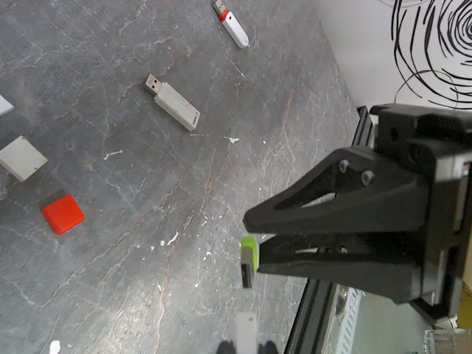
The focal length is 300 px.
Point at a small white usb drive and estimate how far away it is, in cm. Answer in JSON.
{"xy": [174, 104], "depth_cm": 25.5}
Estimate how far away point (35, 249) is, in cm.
16.6
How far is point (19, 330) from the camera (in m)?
0.15
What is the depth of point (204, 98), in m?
0.29
